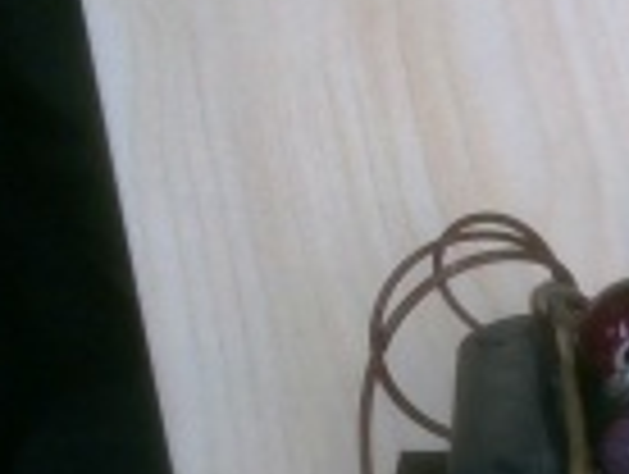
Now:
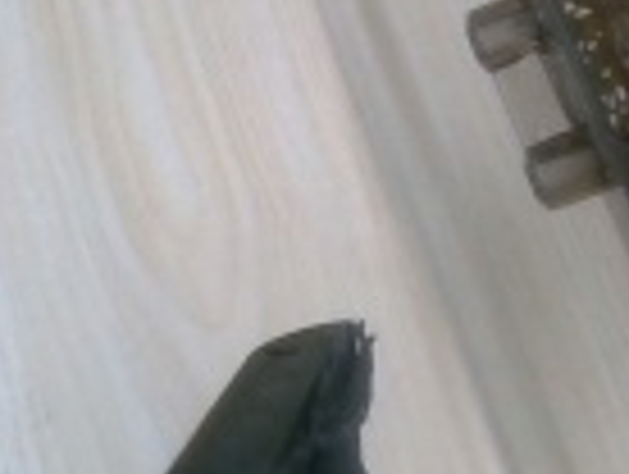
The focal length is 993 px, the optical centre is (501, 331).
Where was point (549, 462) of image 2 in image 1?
out of view
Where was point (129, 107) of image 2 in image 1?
[455, 27]
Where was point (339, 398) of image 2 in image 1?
on the gripper
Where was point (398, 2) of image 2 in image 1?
out of view
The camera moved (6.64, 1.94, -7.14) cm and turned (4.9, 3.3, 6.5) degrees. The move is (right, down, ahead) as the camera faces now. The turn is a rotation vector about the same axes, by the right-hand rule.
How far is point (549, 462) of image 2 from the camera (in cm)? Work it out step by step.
Match in image 1: out of view, so can't triangulate
Depth by eye ≈ 22.0 cm
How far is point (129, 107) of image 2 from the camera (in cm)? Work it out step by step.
Match in image 1: (455, 27)
Lens distortion: small
Corrected for the turn = (455, 27) rotated by (-4.9, -3.3, -6.5) degrees = (370, 126)
Disparity in x = 370 − 129 = 241 px
Pixels from centre = 370 − 501 = -131 px
Depth = (focal length × move right − pixels from centre × move ahead) ÷ disparity = (993 × 6.64 − (-131) × (-7.14)) ÷ 241 = (6593.52 − 935.34) ÷ 241 = 5658.18 ÷ 241 = 23.5 cm
